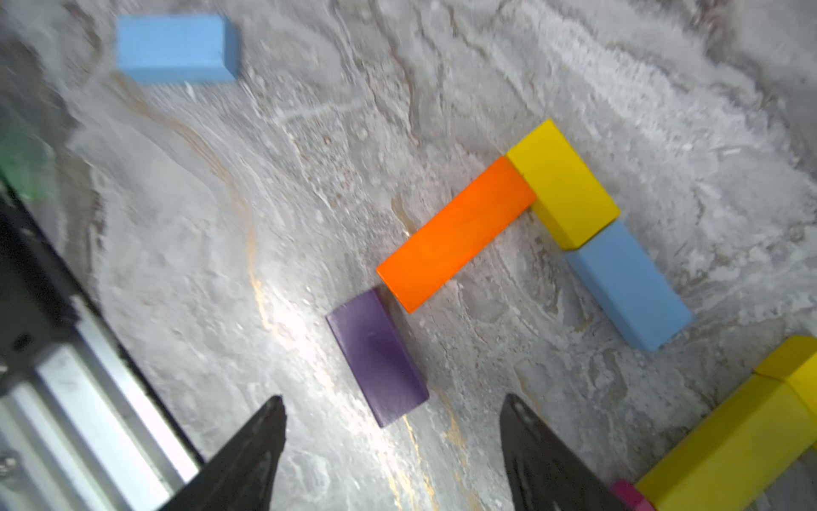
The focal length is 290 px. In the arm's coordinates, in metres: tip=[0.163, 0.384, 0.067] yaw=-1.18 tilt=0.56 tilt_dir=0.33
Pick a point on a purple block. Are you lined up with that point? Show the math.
Purple block: pixel (375, 353)
Where the gripper would land: (393, 367)
Error right in the picture ≈ -0.009 m
Error up in the picture ≈ 0.006 m
Picture right, in the arm's axes = (cos(yaw), sin(yaw)) = (cos(-1.18), sin(-1.18)) = (0.381, -0.925)
Picture up, in the arm's axes = (-sin(yaw), cos(yaw)) = (0.925, 0.381)
Move = error right × picture right + error up × picture up = -0.009 × (0.381, -0.925) + 0.006 × (0.925, 0.381) = (0.002, 0.011) m
Target = tip + move = (0.163, 0.384) + (0.002, 0.011) = (0.165, 0.395) m
Distance to move = √(0.002² + 0.011²) = 0.011 m
Lined up (within 0.02 m)? 0.011 < 0.02, so yes
